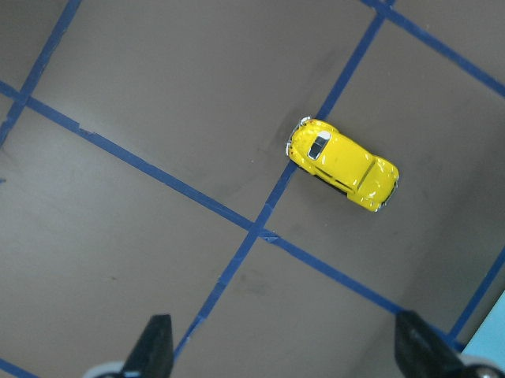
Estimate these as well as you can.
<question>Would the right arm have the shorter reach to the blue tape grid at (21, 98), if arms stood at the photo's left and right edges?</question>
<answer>no</answer>
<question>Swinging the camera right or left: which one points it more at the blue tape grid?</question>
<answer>left</answer>
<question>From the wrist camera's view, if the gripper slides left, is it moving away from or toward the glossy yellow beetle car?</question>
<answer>away from</answer>
